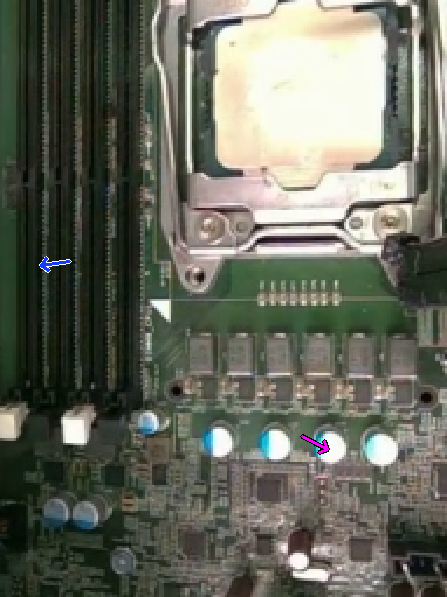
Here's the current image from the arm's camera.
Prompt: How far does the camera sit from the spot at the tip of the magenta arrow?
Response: 16.7 cm

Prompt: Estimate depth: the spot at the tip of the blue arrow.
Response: 18.9 cm

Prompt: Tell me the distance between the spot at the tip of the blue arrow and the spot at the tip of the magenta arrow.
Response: 9.7 cm

